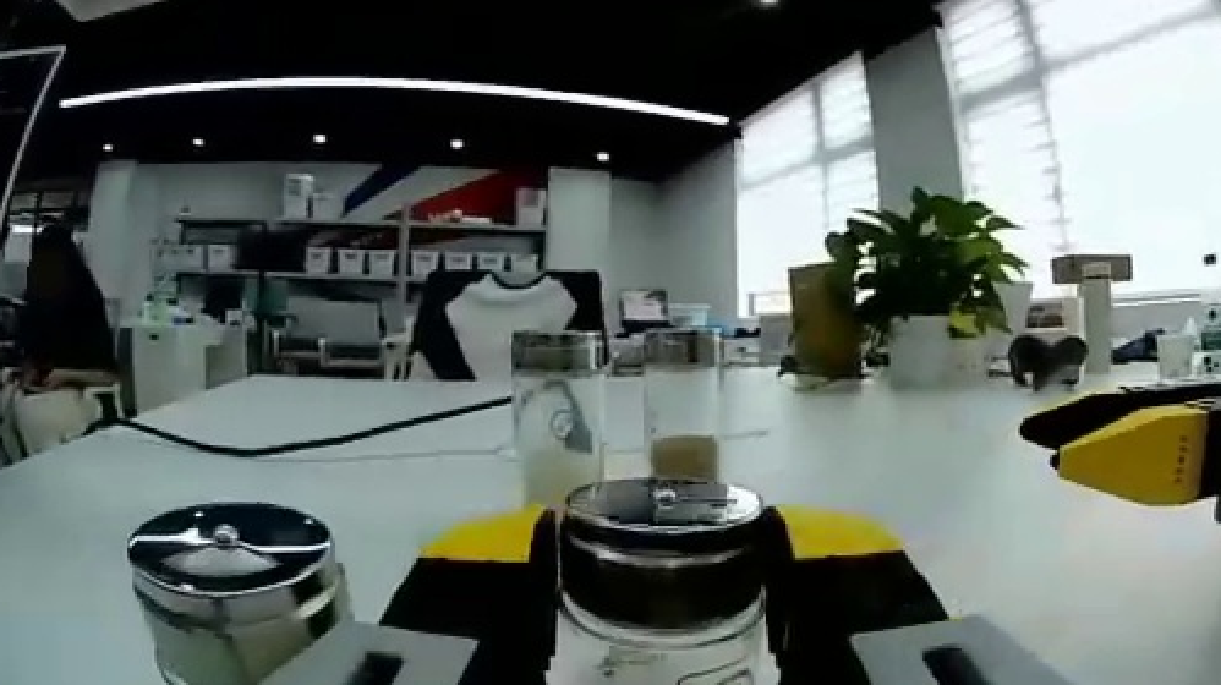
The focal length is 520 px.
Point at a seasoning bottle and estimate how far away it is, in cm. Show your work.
Pixel: (679, 355)
Endpoints: (644, 403), (718, 403)
Size in the image = 718 − 644 = 74 px
Actual size ≈ 4.8 cm
Depth = focal length × actual size / size in the image = 520 × 4.8 / 74 = 33.7 cm
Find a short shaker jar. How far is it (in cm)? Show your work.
Pixel: (559, 368)
Endpoints: (515, 417), (605, 417)
Size in the image = 605 − 515 = 90 px
Actual size ≈ 5.2 cm
Depth = focal length × actual size / size in the image = 520 × 5.2 / 90 = 30.0 cm
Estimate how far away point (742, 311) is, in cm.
444.9
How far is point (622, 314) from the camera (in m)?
3.457
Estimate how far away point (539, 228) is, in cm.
512.8
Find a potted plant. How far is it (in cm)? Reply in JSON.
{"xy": [911, 270], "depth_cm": 85.0}
